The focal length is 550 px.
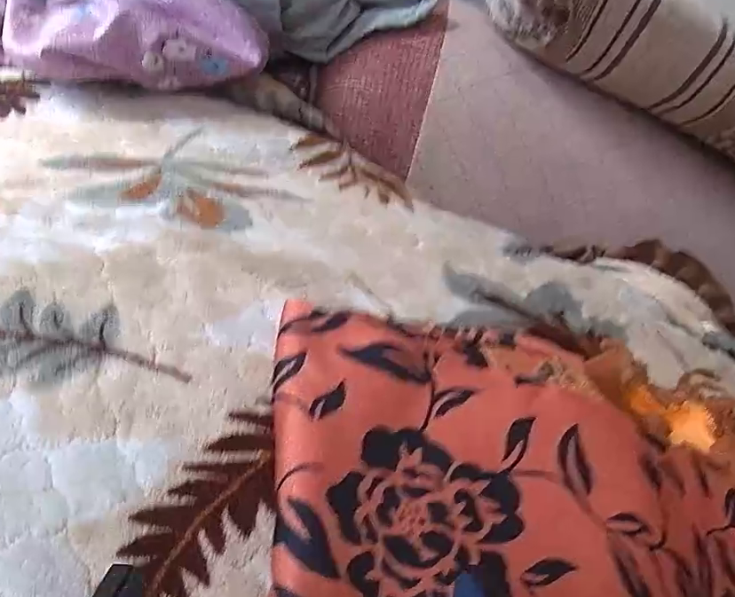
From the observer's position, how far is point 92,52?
0.342 meters

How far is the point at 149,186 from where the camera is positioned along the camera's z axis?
0.321 metres

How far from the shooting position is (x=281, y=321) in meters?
0.230

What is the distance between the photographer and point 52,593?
0.113 meters

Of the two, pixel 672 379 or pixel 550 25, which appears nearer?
pixel 672 379

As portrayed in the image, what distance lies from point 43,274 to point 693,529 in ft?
1.052

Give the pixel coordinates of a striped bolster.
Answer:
(725, 89)

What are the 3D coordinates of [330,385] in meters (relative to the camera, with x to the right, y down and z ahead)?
(-0.013, 0.031, 0.195)

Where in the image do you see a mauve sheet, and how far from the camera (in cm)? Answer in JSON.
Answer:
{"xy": [610, 177], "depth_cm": 48.2}

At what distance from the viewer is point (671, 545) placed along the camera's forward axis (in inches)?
7.14

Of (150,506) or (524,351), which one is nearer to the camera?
(150,506)

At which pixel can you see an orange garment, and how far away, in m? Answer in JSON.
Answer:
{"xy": [521, 532], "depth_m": 0.166}

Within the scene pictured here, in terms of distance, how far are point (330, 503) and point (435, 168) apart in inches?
15.14

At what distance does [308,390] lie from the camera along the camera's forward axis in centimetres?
19.0

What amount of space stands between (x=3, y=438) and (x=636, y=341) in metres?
0.401

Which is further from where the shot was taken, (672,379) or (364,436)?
(672,379)

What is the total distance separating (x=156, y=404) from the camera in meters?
0.183

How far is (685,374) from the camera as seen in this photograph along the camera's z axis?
0.374 meters

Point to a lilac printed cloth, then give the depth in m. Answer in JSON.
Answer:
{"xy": [130, 35], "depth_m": 0.353}

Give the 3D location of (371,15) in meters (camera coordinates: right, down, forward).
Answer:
(0.012, -0.270, 0.465)

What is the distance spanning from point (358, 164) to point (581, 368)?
251 millimetres
